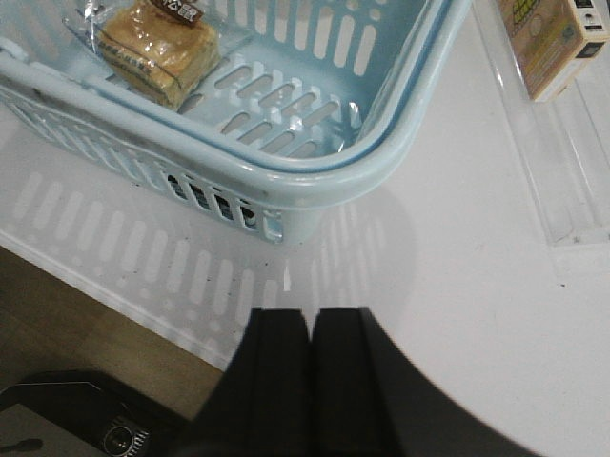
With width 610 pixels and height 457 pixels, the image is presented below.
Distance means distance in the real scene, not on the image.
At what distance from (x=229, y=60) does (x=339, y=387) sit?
402 mm

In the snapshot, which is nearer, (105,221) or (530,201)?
(105,221)

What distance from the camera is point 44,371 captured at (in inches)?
43.27

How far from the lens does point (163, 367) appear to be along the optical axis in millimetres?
1107

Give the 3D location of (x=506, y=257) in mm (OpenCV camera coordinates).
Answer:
(169, 33, 390)

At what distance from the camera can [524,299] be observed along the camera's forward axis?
37.8 centimetres

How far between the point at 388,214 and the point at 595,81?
0.259m

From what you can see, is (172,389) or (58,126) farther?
(172,389)

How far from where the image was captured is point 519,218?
1.326ft

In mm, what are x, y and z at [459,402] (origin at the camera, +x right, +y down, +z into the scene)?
(116, 135, 346)

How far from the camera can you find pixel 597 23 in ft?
1.226

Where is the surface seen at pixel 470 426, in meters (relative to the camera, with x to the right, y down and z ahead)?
(0.026, 0.032, 0.072)

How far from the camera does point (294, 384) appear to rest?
0.085 meters

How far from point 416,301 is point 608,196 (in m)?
0.204

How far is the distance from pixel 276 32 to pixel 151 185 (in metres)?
0.173

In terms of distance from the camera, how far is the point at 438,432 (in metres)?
0.070

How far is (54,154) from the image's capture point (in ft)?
1.304

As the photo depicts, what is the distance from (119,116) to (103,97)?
1.6cm

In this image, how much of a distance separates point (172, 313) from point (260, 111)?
18.9cm

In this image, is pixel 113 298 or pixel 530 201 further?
pixel 530 201

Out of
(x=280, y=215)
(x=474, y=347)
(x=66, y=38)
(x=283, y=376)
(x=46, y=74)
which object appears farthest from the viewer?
(x=66, y=38)

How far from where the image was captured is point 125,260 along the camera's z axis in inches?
14.48

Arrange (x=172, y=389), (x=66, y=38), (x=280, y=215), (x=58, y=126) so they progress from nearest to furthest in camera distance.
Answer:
(x=280, y=215)
(x=58, y=126)
(x=66, y=38)
(x=172, y=389)
